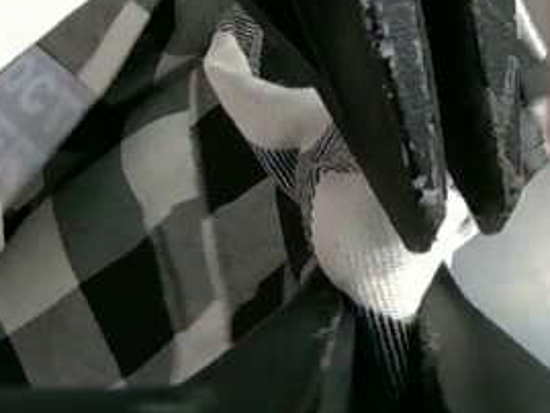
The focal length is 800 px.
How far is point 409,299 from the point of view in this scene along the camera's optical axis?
0.343ft

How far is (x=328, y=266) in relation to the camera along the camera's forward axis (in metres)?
0.113

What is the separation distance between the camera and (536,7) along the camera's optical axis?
649 millimetres

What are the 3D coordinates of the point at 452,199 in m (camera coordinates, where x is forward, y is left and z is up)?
(0.096, -0.022, 0.001)

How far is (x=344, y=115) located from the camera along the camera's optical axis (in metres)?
0.098

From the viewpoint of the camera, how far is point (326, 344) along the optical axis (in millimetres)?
95

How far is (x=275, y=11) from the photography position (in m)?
0.111

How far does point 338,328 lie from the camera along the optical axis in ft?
0.332

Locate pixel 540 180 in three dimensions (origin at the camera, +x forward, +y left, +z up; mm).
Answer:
(558, -192, 18)

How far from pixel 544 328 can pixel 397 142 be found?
44.8 cm

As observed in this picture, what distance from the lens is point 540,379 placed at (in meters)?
0.081

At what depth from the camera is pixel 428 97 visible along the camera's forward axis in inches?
3.43

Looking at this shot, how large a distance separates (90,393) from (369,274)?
0.235ft

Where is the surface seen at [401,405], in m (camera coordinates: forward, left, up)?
(0.100, -0.016, -0.025)
